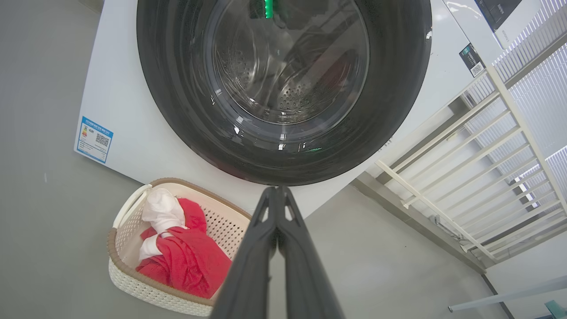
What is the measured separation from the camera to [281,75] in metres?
0.445

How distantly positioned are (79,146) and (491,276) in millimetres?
3559

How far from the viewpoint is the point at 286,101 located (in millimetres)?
474

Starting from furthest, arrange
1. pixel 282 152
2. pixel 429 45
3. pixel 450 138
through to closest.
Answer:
pixel 450 138 > pixel 282 152 > pixel 429 45

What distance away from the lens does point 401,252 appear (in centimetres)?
140.5

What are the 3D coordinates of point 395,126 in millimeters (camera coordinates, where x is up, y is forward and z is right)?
(87, 420, 216)

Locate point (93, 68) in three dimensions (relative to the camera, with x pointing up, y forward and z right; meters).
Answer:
(0.199, 0.396, -0.370)

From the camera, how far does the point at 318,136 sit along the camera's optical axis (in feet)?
1.570

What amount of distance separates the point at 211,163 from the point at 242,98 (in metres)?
0.161

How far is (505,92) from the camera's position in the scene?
129.2cm

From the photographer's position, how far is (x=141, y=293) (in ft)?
1.213

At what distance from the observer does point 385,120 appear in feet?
1.375

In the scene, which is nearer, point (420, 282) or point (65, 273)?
point (65, 273)

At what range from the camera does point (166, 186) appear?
0.490 metres

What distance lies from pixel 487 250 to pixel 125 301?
3.197m

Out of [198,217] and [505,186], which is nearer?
[198,217]

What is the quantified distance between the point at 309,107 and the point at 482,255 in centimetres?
303.9

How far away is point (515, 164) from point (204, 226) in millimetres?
2397

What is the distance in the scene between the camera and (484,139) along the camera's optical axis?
5.239 feet

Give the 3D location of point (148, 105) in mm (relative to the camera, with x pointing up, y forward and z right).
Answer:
(138, 440, -284)

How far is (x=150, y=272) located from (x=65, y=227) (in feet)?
0.741

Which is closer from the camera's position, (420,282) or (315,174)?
(315,174)

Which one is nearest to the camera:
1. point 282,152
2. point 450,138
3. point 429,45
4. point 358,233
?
point 429,45
